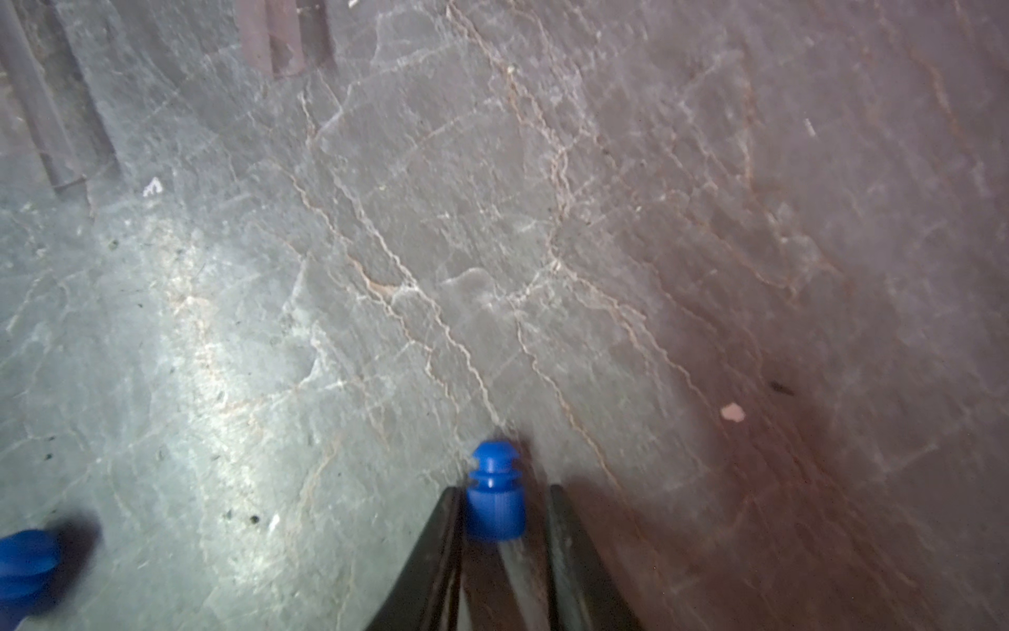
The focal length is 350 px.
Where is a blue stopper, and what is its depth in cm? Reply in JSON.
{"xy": [495, 516], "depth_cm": 9.2}
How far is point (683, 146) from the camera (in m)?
0.122
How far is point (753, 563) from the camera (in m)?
0.107
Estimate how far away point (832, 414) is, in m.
0.115
